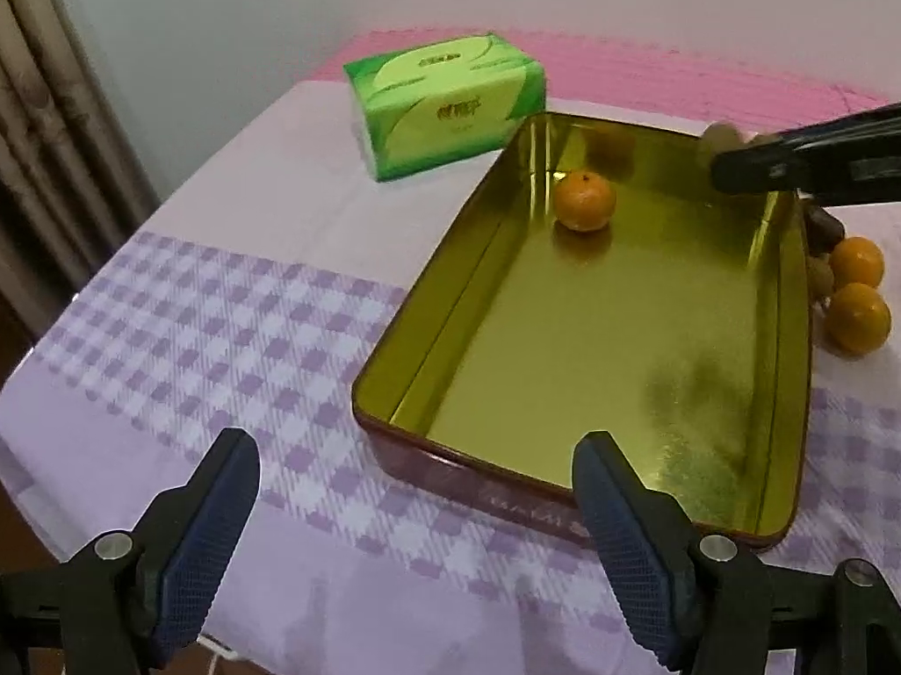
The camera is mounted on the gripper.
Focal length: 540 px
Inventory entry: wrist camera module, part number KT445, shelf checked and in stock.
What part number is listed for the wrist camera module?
KT445

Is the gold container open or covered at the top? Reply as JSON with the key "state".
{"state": "open"}

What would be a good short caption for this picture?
Robot gripper over a gold tray

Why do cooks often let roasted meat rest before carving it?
Resting helps the meat hold on to its juices when it is cut.

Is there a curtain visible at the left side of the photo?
Yes, there is.

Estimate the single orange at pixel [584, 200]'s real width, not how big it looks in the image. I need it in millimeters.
Approx. 39 mm.

